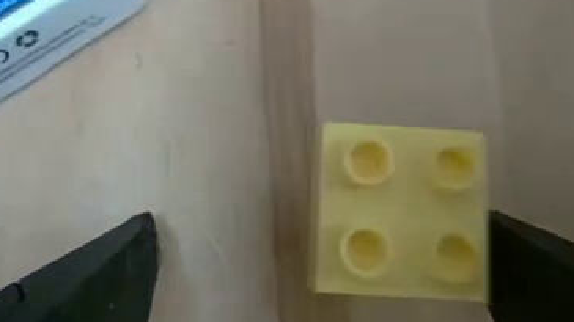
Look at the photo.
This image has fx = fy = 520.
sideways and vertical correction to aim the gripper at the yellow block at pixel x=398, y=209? About 0.011 m to the right and 0.015 m up.
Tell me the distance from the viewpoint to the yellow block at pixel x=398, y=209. Estimated at 0.092 m.
